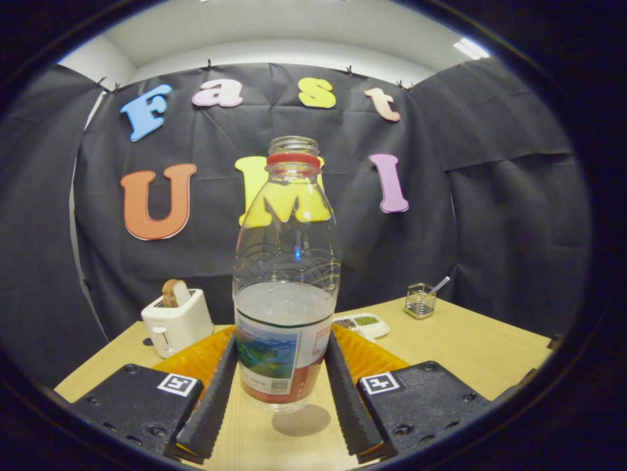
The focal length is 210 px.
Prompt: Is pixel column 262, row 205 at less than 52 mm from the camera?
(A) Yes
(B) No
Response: (B) No

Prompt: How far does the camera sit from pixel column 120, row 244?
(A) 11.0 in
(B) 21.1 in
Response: (B) 21.1 in

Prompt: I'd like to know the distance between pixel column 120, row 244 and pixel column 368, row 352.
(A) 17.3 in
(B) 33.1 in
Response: (B) 33.1 in

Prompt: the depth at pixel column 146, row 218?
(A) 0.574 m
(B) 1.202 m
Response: (A) 0.574 m

